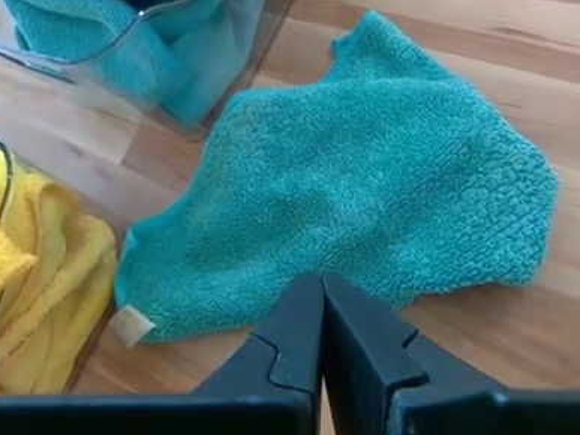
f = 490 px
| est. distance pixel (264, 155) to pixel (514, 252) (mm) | 124 |
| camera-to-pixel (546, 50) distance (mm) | 255 |
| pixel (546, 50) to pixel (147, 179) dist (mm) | 243 |
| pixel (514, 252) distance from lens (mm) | 209 |
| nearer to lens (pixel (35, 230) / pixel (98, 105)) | pixel (35, 230) |
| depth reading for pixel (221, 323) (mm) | 246 |
